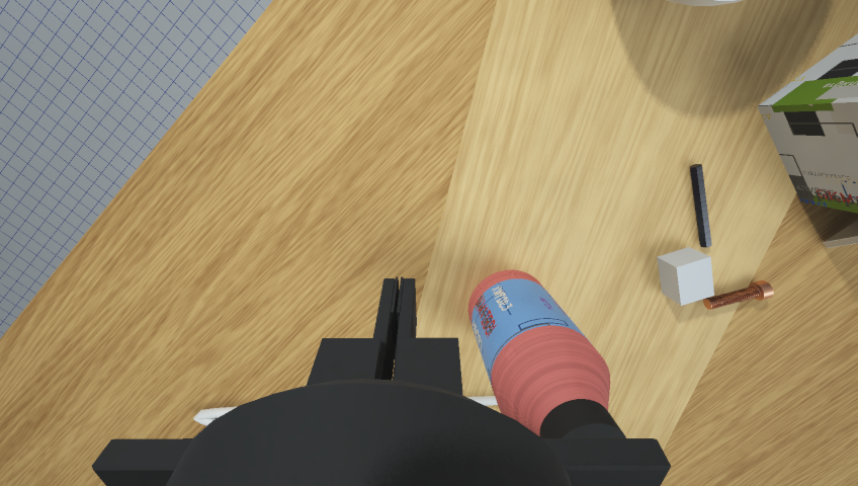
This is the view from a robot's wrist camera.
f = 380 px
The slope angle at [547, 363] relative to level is 59°.
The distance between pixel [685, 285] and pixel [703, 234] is 36mm.
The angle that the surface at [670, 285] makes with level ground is 90°.
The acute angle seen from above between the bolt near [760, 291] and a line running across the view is 15°.
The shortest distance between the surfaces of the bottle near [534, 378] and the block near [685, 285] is 77mm.
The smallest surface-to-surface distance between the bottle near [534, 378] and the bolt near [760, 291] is 109mm.
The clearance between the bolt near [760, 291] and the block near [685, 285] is 12mm.
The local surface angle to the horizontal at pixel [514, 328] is 90°.
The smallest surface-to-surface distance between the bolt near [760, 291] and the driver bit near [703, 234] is 38mm.
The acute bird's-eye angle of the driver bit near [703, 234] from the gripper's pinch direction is 71°.
